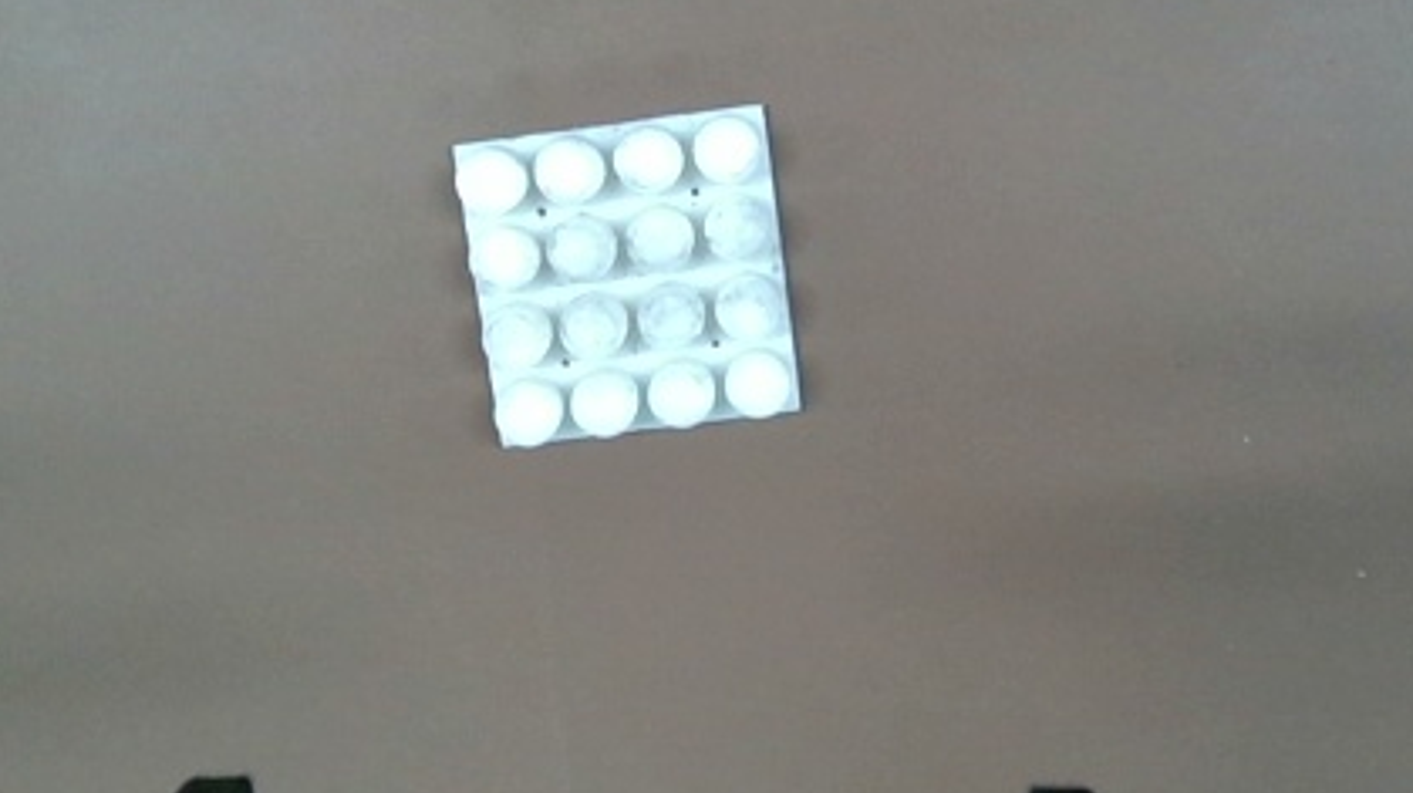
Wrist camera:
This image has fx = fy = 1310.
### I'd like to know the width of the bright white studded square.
4.9 inches

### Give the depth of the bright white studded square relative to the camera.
21.0 inches

